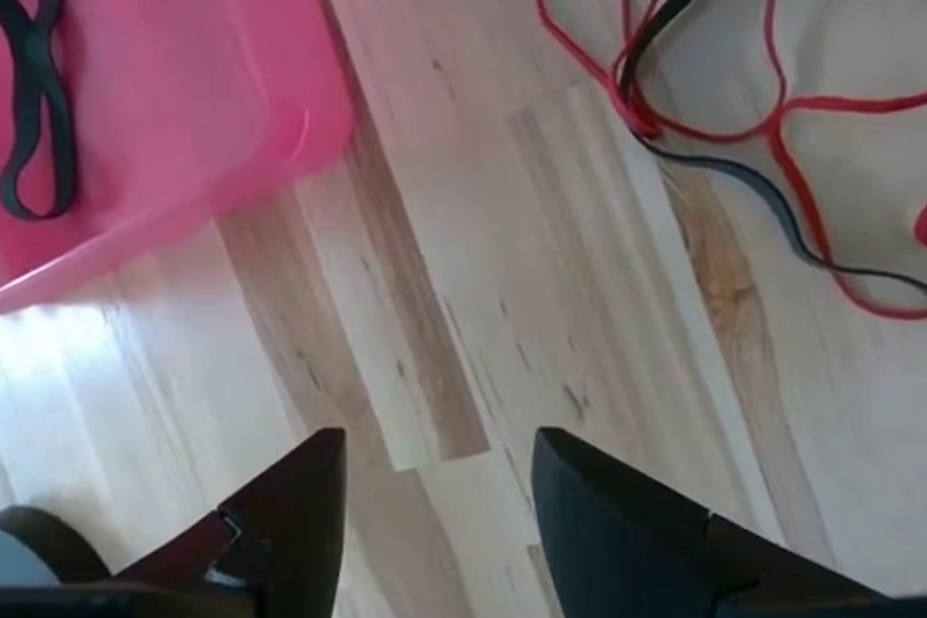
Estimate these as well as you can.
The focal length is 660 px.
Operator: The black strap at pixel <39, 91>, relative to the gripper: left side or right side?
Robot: left
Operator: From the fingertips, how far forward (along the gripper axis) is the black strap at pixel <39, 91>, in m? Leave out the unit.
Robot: 0.238
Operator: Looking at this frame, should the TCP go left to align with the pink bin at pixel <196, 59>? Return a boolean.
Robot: true
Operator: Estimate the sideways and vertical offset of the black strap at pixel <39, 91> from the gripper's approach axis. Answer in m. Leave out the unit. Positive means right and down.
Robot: [-0.181, -0.065]
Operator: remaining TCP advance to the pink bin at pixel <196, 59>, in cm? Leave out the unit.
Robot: 20.6
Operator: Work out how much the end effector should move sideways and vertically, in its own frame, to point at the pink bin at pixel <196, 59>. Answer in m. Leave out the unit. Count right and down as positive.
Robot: [-0.094, -0.077]
